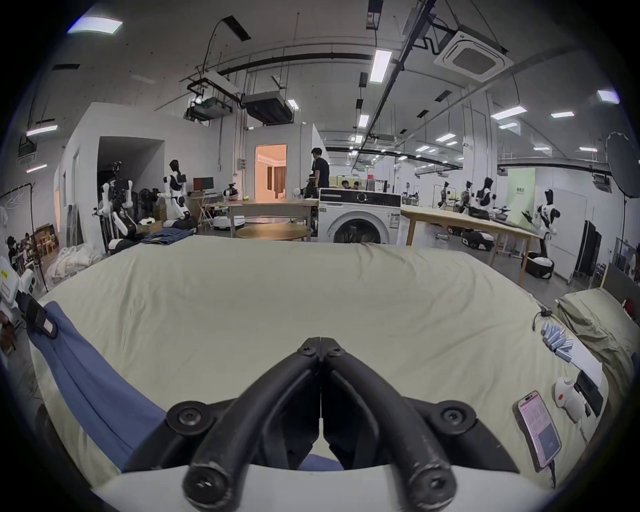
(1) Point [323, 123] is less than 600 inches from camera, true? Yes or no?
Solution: yes
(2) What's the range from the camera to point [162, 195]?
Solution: 2723 millimeters
